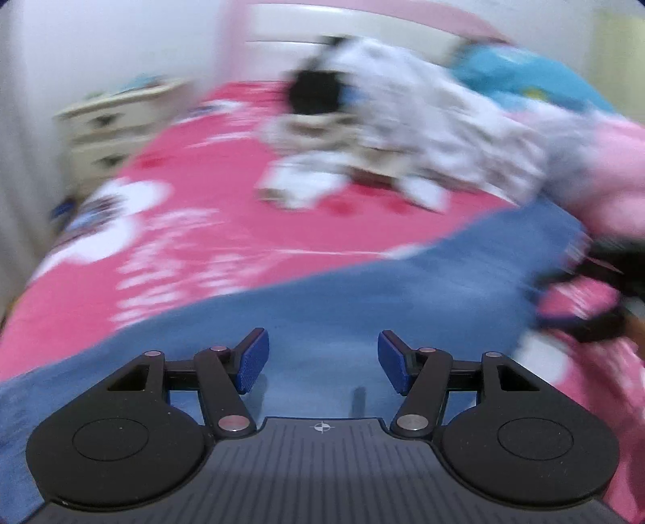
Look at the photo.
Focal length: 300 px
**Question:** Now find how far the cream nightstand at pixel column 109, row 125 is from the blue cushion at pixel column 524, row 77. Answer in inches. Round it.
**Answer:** Around 55 in

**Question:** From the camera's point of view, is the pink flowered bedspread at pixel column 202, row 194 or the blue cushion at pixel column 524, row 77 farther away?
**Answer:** The blue cushion

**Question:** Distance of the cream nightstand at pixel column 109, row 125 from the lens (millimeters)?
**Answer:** Around 871 mm

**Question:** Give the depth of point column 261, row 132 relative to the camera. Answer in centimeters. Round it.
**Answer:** Around 60 cm

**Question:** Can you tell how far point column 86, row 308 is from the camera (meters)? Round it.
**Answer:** Around 0.23 m

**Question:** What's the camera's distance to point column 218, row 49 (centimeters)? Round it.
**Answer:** Around 104 cm

